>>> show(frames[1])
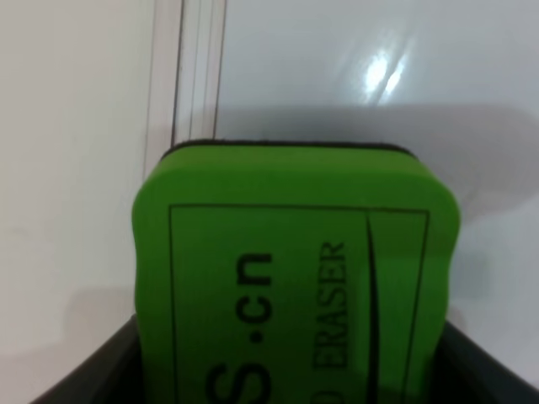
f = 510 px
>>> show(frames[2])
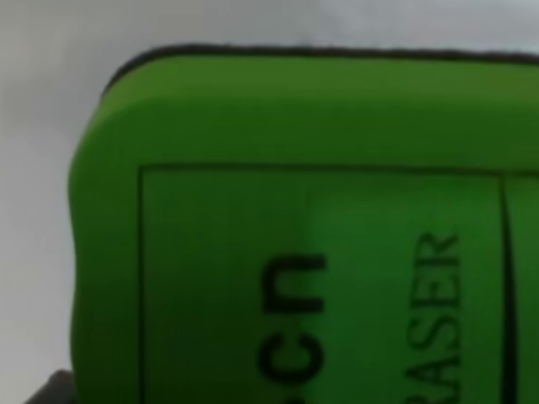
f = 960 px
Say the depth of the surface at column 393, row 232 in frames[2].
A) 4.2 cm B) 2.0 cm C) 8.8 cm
C
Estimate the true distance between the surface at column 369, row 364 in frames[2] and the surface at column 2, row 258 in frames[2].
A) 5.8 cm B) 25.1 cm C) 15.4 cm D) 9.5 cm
C
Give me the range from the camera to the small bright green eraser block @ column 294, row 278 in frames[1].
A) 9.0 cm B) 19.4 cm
A
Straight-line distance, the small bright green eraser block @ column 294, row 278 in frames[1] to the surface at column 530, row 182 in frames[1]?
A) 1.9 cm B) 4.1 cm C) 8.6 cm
C
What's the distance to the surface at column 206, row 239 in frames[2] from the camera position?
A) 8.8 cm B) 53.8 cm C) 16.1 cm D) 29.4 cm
A
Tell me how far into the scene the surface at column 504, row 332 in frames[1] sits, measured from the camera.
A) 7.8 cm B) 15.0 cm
B
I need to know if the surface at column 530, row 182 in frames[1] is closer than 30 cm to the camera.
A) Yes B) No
A
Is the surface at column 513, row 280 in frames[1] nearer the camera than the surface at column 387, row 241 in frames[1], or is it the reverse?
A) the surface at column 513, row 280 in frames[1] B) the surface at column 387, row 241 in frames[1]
B
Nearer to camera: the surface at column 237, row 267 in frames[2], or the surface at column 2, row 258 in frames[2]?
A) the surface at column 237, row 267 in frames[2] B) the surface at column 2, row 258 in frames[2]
A
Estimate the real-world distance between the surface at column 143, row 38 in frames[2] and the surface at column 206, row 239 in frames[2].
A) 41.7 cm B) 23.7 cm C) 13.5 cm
C
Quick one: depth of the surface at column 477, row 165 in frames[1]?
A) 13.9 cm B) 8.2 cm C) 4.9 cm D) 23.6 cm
A
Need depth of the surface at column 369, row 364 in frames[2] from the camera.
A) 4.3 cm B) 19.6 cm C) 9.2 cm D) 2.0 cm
C
